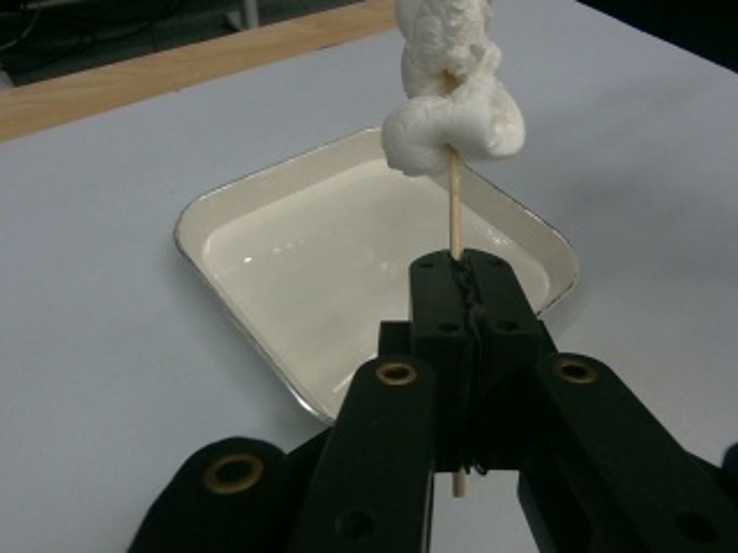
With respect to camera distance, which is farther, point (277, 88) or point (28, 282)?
point (277, 88)

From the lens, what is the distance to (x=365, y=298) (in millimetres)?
235

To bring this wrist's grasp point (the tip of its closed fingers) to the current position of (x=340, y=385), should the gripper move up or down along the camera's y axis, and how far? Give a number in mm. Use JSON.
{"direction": "down", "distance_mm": 37}

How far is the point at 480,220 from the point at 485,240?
1.5 centimetres

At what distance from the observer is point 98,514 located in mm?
174

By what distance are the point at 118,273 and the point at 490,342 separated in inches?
8.48

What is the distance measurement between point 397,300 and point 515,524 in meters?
0.105

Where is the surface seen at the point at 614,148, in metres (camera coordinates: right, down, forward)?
(0.166, -0.087, 0.326)

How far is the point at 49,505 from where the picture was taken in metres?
0.175

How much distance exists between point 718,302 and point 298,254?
0.705 ft

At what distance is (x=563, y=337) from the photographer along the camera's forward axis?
22.5 centimetres

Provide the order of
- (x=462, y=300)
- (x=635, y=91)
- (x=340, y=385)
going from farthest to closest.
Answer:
(x=635, y=91) → (x=340, y=385) → (x=462, y=300)

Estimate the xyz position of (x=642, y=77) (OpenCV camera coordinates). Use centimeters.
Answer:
(22.6, -16.5, 39.5)

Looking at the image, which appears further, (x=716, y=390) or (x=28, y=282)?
(x=28, y=282)

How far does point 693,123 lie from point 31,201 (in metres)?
0.429

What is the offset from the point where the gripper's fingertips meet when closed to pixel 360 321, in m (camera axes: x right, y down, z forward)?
(-0.022, 0.013, 0.114)

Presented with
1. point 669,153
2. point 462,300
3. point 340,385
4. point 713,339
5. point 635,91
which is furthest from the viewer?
point 635,91

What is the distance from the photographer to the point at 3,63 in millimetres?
1491

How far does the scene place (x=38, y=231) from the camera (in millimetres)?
258

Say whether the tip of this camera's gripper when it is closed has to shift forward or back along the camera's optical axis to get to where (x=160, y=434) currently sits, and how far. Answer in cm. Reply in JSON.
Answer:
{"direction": "forward", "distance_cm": 8.0}

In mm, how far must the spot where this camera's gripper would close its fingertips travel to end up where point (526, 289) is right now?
142

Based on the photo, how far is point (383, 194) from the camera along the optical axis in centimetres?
28.3

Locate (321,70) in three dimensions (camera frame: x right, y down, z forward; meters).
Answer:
(-0.034, -0.153, 0.374)

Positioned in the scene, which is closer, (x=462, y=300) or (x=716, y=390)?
(x=462, y=300)

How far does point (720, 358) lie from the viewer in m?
0.220

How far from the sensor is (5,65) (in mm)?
1481

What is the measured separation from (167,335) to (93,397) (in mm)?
35
